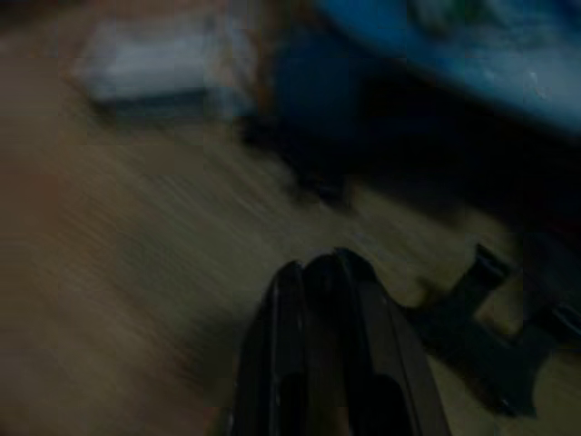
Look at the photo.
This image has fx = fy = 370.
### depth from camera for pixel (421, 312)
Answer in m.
Somewhere near 0.104 metres.

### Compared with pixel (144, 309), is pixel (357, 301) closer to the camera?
Yes.

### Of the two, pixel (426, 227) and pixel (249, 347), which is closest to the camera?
Pixel (249, 347), by the look of it.

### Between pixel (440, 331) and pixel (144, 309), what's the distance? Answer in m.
Around 0.092 metres, point to point.

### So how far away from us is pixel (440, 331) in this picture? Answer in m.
The camera is 0.099 metres from pixel (440, 331).

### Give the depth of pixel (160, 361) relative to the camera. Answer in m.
0.113 metres, roughly.

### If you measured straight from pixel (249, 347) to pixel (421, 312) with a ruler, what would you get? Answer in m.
Around 0.053 metres, point to point.

